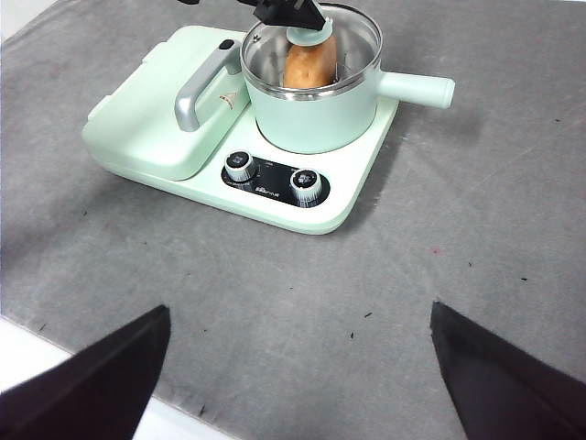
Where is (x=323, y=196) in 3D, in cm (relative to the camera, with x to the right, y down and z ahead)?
(2.5, -2.4, 44.9)

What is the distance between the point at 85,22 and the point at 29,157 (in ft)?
1.241

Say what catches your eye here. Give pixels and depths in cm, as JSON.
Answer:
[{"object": "potato", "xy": [309, 65], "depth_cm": 45.4}]

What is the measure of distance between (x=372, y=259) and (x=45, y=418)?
410 mm

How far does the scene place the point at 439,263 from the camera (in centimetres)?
44.8

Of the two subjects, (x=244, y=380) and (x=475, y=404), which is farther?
(x=244, y=380)

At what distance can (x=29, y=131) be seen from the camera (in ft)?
2.208

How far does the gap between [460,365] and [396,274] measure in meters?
0.351

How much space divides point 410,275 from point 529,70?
1.244 feet

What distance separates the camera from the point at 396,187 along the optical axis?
1.682 feet

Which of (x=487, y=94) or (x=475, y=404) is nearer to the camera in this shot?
(x=475, y=404)

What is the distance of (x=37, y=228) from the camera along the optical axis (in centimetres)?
55.3

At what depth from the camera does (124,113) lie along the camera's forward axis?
1.708ft

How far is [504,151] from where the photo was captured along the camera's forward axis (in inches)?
20.51

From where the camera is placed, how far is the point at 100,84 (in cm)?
72.0

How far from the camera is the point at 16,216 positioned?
57.0cm

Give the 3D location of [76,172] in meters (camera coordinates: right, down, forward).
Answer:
(-0.325, -0.067, 0.603)
